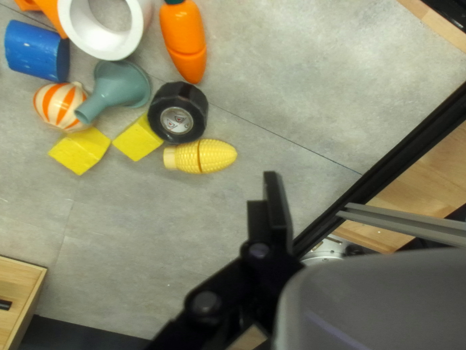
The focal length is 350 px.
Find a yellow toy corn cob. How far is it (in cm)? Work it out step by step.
Location: (200, 155)
Edge pixels: (163, 156), (237, 156)
Apparent span = 237 − 163 = 74 px
True span ≈ 8.0 cm
Distance from the camera = focal length × true span / apparent span = 350 × 8.0 / 74 = 37.8 cm
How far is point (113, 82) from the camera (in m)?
0.321
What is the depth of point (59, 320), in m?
0.746
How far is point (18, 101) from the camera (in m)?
0.366
